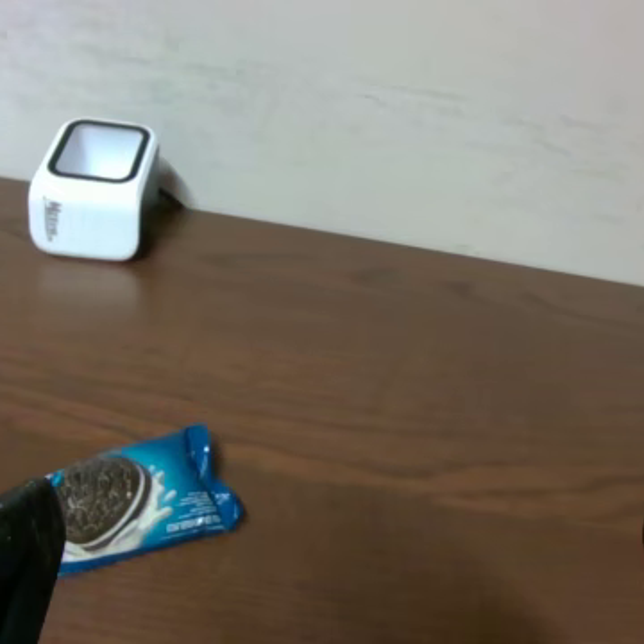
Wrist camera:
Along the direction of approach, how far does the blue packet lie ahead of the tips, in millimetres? It's 127 mm.
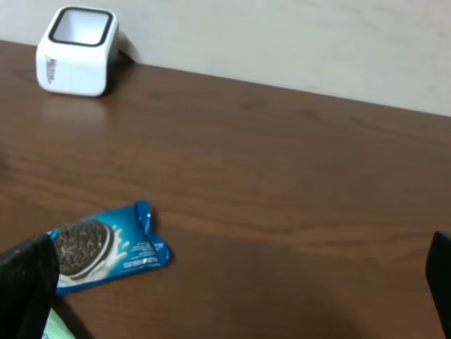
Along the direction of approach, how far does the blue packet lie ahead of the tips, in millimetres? It's 127 mm.
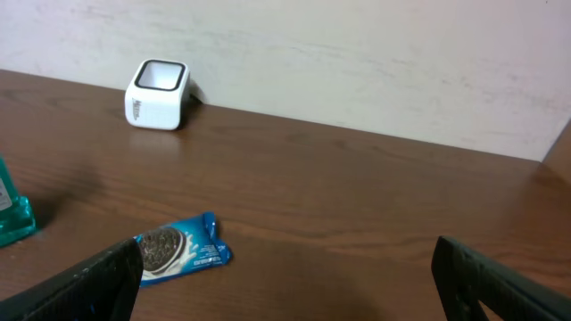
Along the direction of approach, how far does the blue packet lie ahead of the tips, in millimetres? It's 127 mm.
